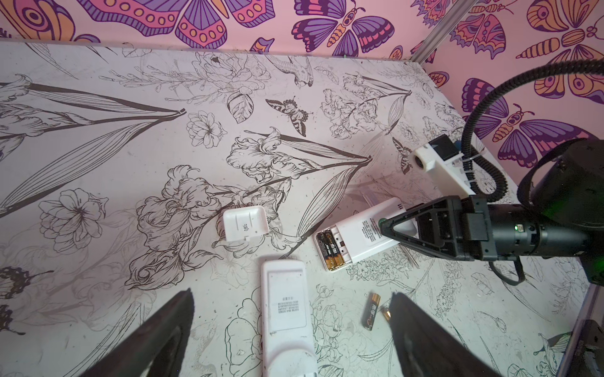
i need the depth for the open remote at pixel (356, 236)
Around 294 mm.
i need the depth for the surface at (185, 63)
Around 365 mm.
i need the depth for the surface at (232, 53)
Around 420 mm.
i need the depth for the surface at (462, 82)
Around 684 mm.
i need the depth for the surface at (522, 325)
Around 365 mm.
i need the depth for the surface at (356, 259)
Around 284 mm.
